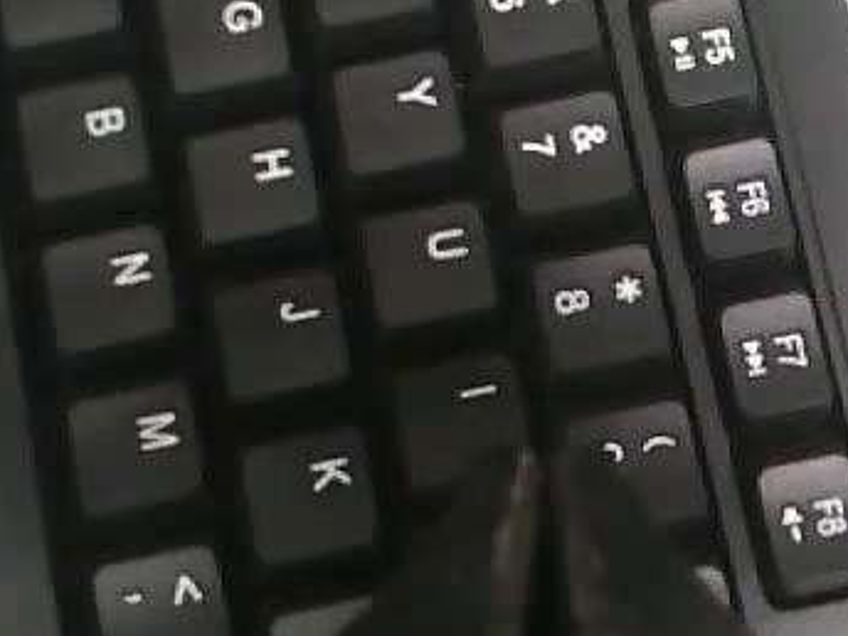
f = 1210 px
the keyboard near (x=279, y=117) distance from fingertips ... 0.066m
